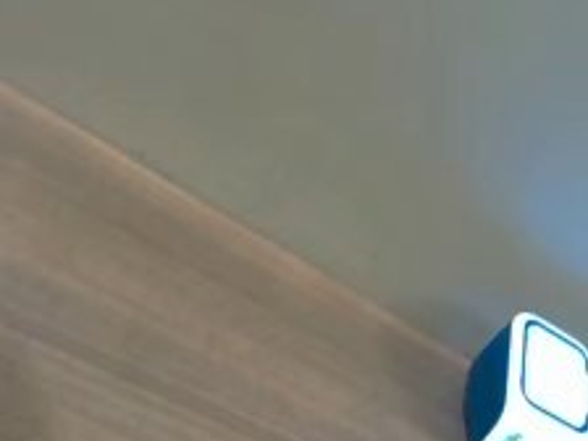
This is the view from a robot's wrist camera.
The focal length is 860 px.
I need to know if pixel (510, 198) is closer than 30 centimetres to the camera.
no

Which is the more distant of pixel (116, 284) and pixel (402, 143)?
pixel (402, 143)

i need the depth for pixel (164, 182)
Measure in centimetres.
68.8 centimetres

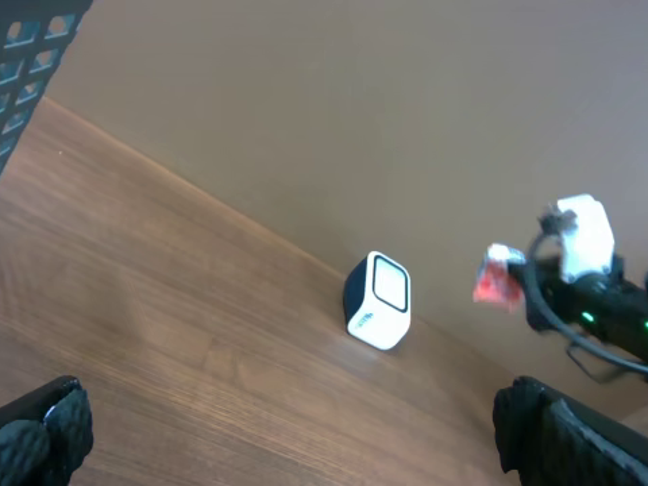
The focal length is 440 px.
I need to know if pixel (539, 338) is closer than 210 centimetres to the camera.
yes

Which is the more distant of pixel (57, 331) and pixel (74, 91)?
pixel (74, 91)

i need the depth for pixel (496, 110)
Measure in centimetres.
62.1 centimetres

